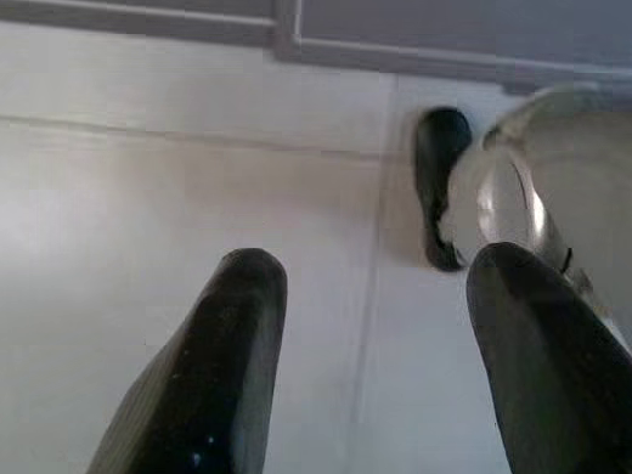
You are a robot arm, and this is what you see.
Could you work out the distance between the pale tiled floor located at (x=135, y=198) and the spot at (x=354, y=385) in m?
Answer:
0.37 m.
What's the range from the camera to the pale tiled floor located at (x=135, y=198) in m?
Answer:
0.62 m.
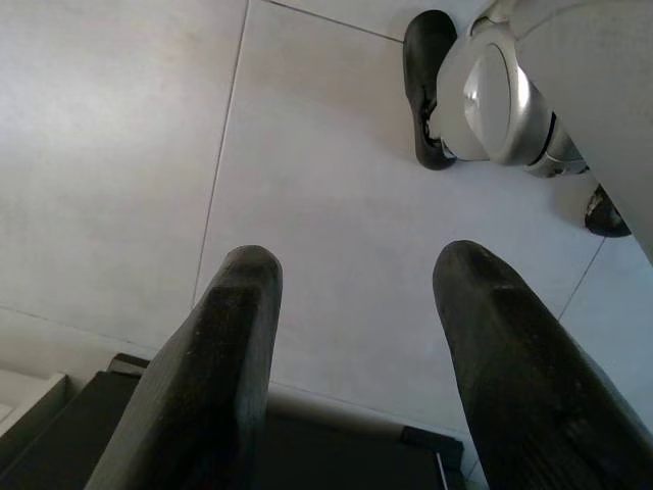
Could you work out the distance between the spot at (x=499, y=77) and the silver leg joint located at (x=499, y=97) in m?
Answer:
0.01 m.
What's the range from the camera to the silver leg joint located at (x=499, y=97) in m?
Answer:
0.23 m.
